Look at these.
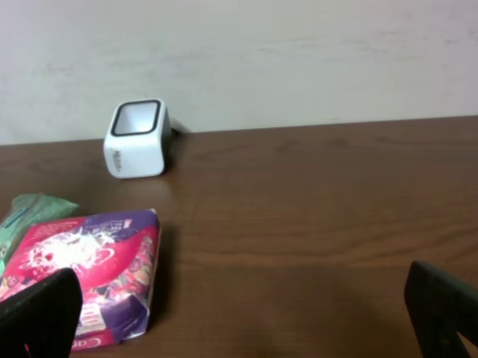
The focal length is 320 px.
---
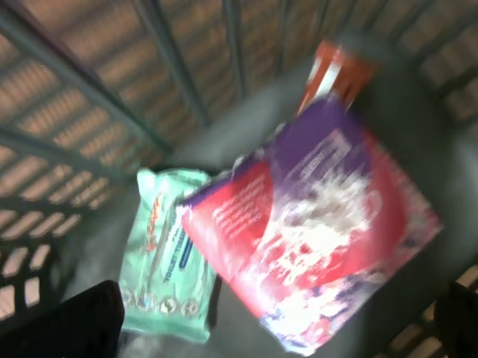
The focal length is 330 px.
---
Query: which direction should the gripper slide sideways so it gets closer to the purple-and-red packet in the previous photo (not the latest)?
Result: left
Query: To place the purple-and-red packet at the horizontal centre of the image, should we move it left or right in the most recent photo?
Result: left
